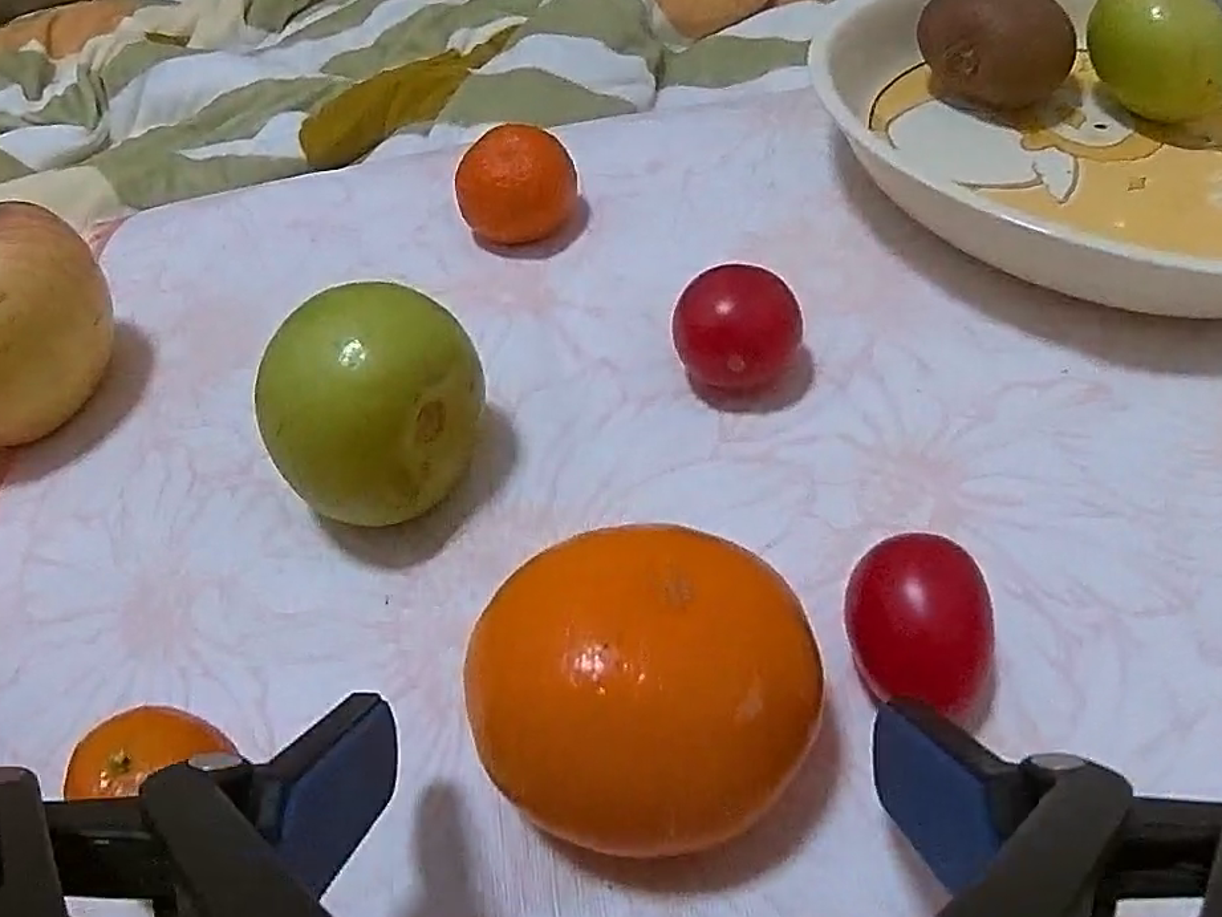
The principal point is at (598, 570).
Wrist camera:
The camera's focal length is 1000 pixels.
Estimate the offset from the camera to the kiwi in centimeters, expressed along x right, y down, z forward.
(12.1, -14.1, 28.7)

